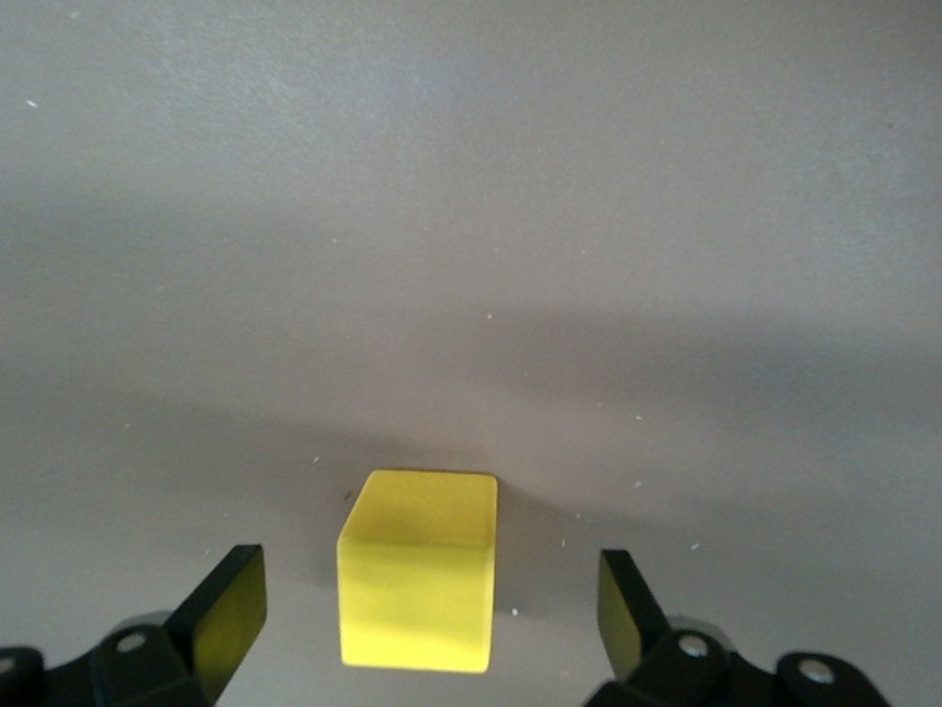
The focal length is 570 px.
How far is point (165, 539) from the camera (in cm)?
23.9
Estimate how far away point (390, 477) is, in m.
0.217
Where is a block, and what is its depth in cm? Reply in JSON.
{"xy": [418, 576], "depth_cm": 17.6}
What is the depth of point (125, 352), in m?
0.220
